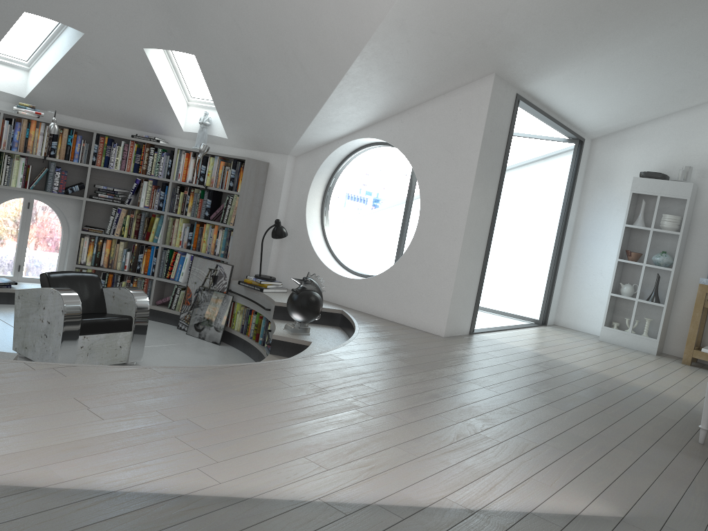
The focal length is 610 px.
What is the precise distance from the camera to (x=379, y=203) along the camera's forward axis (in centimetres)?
3691

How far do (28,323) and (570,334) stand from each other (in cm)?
578

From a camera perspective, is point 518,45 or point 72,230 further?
point 72,230

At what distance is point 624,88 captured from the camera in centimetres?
637

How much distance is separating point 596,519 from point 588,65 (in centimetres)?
446

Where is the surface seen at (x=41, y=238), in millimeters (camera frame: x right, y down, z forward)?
(-15799, -452, 31017)

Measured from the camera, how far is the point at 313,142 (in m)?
6.58

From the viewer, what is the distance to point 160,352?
597cm

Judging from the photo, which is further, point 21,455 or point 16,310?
point 16,310

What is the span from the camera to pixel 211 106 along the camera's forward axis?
23.5ft

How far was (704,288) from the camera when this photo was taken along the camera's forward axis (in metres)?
6.64

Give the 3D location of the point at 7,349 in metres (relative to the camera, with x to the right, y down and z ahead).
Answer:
(-2.95, 0.87, 5.22)

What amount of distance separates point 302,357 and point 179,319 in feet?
11.2

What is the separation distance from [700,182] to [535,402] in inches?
183

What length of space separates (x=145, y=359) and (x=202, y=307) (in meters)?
1.23

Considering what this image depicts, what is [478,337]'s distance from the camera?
19.8ft

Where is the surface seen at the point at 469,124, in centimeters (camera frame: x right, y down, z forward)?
(107, -113, 565)

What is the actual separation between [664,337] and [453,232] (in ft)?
10.9

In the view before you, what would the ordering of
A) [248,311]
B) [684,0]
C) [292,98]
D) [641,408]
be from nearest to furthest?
[641,408] < [684,0] < [292,98] < [248,311]

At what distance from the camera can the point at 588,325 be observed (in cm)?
782

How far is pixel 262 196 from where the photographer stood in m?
7.01

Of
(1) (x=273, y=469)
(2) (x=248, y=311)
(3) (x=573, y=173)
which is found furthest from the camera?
(3) (x=573, y=173)

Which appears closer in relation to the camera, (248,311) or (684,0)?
(684,0)
